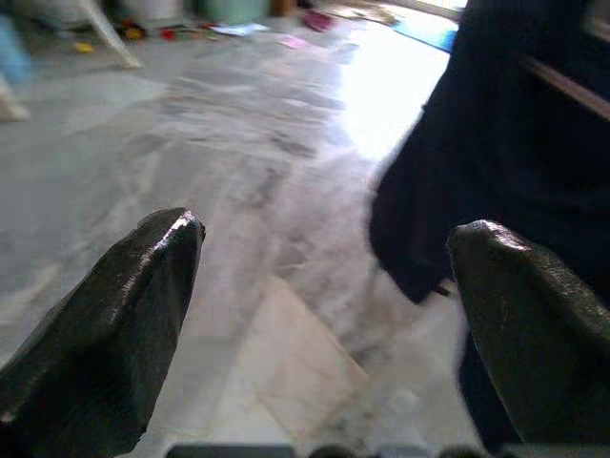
Work out how far point [428, 393] is from the camera's viewpoint. Answer in centimeters.

83.3 centimetres.

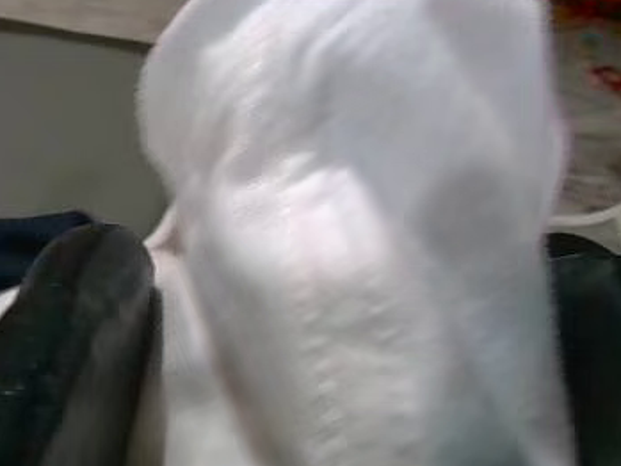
Work out how far point [395, 379] is from the camera's viewpoint. Answer in centimeters.

6.5 centimetres.

